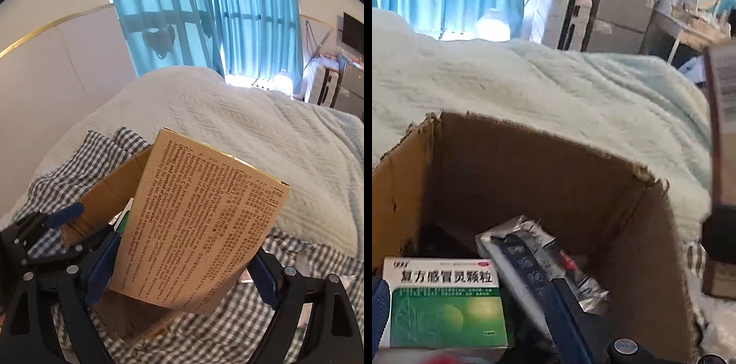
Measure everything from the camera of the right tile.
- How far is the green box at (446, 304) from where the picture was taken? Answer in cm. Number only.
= 20.0
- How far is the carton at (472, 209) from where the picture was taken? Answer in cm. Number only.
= 33.0
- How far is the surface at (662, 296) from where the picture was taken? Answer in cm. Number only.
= 21.9
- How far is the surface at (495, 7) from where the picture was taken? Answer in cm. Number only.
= 199.3
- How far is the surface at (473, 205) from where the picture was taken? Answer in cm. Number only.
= 32.8
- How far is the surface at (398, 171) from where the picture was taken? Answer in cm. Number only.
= 22.1
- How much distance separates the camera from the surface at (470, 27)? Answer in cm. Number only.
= 208.4
